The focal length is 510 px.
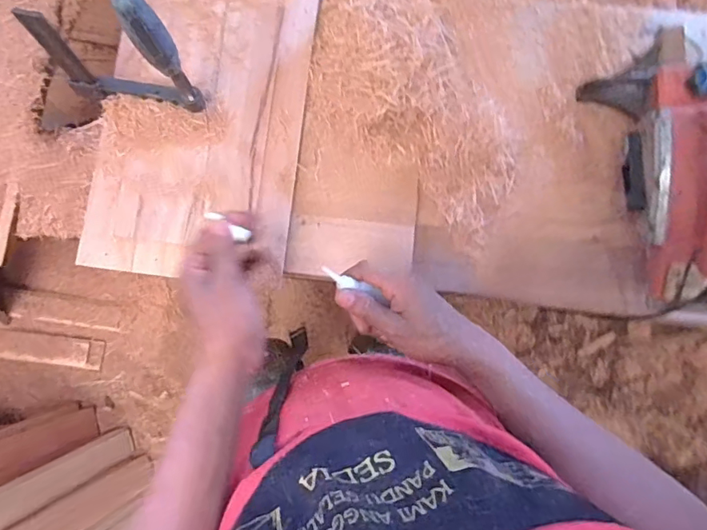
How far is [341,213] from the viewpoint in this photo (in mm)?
625

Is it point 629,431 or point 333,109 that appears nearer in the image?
point 333,109

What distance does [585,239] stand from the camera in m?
0.653

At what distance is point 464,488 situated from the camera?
283 millimetres

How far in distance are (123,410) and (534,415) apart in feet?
4.279

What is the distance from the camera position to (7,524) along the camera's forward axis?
1.011 metres

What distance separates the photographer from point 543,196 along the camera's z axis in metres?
0.664

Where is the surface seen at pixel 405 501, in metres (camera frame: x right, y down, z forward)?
(0.025, 0.127, 0.293)

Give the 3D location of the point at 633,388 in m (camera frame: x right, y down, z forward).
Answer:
(0.765, 0.335, 1.556)

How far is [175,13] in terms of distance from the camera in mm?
614

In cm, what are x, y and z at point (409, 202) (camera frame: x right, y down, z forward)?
(6.4, -8.0, 63.0)

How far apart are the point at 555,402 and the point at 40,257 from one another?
142.7 centimetres

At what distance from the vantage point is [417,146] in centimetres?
62.3

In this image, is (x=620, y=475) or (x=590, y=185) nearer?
(x=620, y=475)

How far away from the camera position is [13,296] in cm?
136.6

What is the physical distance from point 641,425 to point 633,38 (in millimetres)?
1214

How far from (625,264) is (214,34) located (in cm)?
58.7

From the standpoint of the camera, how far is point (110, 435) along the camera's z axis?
1361mm

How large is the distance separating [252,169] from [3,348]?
1.230 metres

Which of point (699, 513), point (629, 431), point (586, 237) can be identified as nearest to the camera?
point (699, 513)

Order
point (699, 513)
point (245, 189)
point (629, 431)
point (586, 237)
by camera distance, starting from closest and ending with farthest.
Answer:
point (699, 513)
point (245, 189)
point (586, 237)
point (629, 431)

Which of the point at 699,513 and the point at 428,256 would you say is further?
the point at 428,256

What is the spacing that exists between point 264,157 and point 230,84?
10.9 cm
